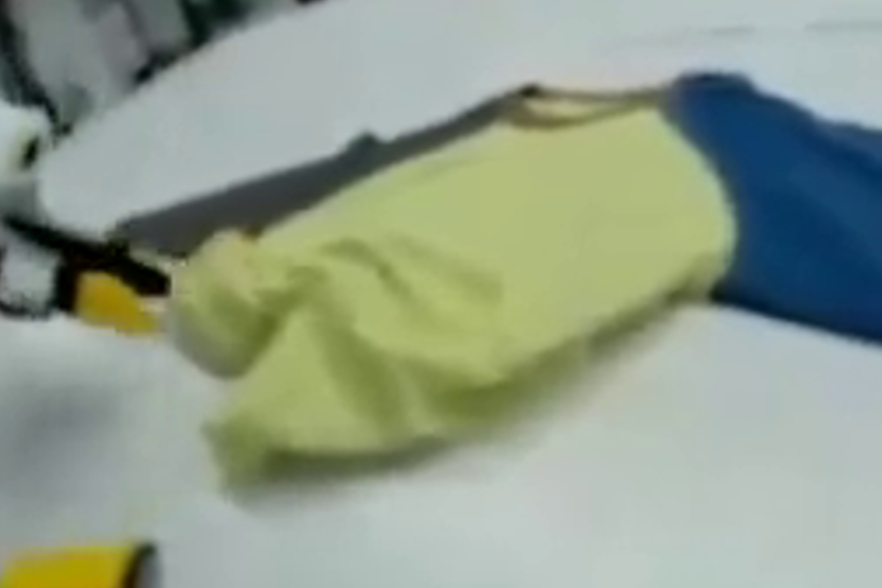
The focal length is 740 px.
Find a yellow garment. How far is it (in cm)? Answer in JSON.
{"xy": [411, 309], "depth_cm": 29.9}
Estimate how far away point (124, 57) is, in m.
4.983
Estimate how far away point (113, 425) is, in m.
0.353
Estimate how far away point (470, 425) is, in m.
0.269
